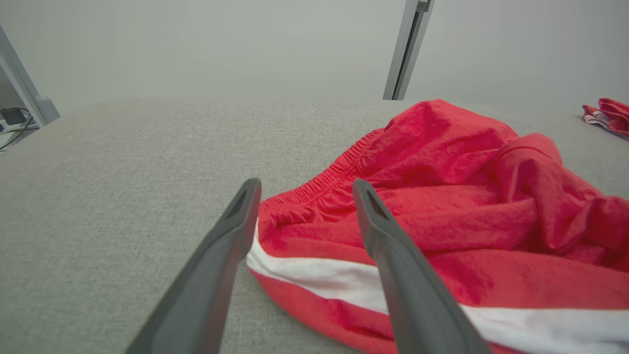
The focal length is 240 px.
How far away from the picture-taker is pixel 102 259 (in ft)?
0.52

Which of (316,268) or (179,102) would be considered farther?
(179,102)

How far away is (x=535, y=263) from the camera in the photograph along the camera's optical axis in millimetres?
132

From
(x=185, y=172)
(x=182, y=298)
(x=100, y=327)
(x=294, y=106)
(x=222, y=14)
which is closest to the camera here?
(x=182, y=298)

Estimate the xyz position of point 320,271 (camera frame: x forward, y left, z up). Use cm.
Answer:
(13.8, -0.4, -5.8)

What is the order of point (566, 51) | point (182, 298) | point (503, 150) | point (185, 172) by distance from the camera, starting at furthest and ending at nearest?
point (566, 51) > point (185, 172) > point (503, 150) > point (182, 298)

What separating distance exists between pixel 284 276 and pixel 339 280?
0.104 feet

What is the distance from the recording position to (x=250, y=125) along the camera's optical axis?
0.30m

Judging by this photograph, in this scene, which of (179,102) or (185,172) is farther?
(179,102)

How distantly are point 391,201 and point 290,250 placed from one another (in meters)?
0.08

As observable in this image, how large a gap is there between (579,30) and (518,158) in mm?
808

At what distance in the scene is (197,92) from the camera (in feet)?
2.23

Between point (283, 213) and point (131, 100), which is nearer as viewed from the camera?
point (283, 213)

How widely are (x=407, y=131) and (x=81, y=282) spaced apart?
0.25 meters

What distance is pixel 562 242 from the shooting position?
0.439ft

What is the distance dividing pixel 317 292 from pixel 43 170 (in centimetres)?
29.3

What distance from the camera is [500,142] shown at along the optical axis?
17.7 centimetres

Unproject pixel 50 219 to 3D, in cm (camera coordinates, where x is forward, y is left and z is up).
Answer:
(17.8, 20.6, -3.9)

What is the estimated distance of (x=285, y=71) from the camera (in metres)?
0.65

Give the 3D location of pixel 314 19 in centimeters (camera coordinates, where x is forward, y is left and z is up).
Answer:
(57.4, -0.1, 36.1)

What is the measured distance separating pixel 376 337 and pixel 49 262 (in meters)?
0.21

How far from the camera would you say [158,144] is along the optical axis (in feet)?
0.86

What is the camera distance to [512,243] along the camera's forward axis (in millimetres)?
140
